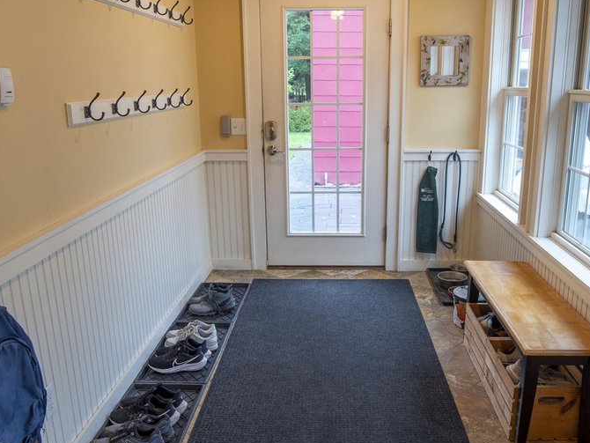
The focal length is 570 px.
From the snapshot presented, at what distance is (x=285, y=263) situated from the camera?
13.9 ft

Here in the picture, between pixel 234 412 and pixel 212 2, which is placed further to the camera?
pixel 212 2

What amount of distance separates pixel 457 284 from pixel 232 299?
1.45 meters

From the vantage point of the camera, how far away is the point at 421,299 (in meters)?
3.59

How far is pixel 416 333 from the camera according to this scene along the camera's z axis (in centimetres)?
310

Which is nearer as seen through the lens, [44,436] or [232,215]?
[44,436]

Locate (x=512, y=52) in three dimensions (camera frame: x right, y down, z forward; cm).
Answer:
(140, -107, 362)

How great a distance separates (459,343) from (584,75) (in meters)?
1.45

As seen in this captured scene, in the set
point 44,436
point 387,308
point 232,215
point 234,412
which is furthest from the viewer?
point 232,215

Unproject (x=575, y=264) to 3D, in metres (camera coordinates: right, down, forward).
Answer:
(1.20, 0.19, 2.37)

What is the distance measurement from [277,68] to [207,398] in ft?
7.48

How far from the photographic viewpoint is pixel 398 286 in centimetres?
382

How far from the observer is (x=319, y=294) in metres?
3.71

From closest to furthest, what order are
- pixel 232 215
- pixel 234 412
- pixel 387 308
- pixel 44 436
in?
1. pixel 44 436
2. pixel 234 412
3. pixel 387 308
4. pixel 232 215

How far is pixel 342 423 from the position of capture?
7.49 feet

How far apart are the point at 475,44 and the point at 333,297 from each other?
1.91 m

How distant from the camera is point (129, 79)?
2.63 m

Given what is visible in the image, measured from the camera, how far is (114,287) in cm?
244

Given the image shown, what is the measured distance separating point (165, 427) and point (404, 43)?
2.80m

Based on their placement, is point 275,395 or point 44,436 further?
point 275,395

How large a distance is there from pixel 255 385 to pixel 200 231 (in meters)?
1.56

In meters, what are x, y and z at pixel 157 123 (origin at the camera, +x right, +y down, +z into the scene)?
(-0.71, -0.50, 3.05)

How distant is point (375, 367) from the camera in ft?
8.96
